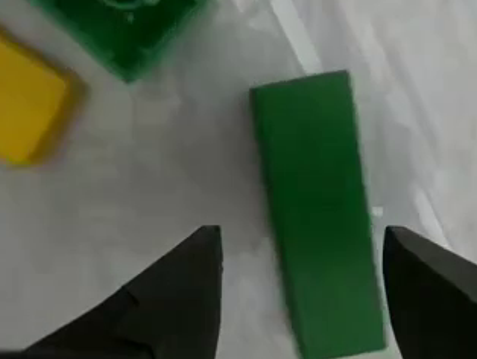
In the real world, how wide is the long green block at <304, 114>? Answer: roughly 2.4 cm
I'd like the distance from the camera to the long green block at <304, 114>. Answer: It's roughly 12.0 cm from the lens.
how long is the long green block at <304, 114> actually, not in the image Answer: Probably 7.3 cm.
